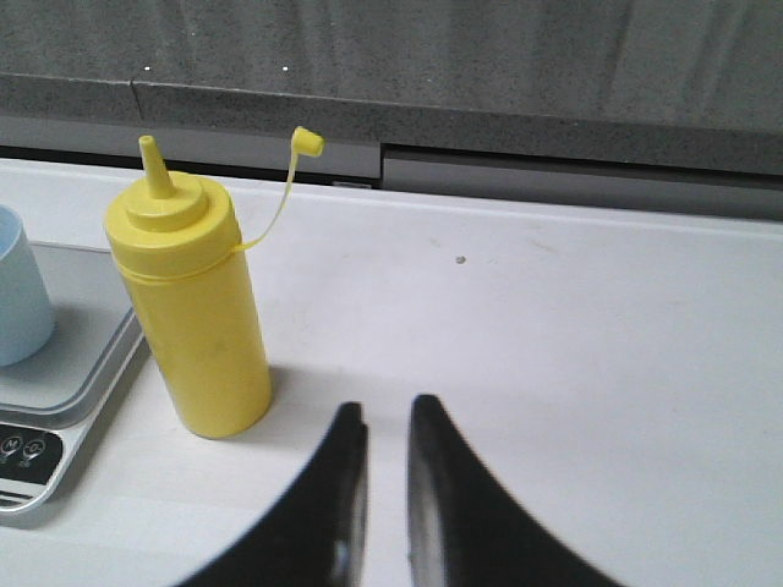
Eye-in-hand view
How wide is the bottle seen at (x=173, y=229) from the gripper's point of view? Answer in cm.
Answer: 5.7
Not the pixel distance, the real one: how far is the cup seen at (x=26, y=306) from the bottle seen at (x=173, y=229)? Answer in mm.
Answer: 149
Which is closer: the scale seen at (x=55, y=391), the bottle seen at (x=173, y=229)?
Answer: bottle
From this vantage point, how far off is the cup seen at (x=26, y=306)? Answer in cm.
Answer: 36.1
